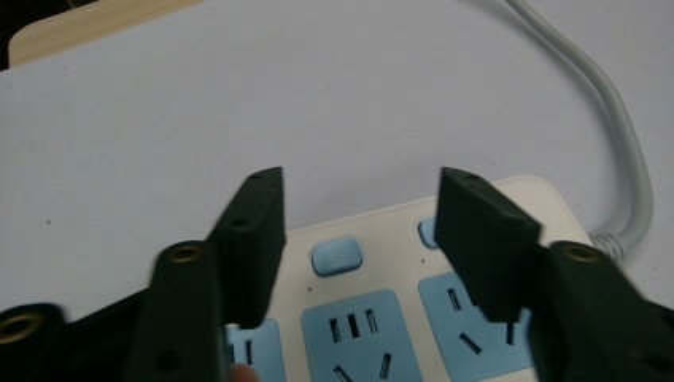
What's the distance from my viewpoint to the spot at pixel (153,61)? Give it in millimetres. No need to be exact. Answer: 240
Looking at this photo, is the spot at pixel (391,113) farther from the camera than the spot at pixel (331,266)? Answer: Yes.
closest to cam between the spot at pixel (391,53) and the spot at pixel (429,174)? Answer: spot at pixel (429,174)
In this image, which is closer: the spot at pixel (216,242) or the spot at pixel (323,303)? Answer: spot at pixel (216,242)
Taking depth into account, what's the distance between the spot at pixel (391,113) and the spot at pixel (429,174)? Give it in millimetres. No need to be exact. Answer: 45
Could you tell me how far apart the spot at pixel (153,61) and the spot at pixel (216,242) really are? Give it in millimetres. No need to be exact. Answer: 219
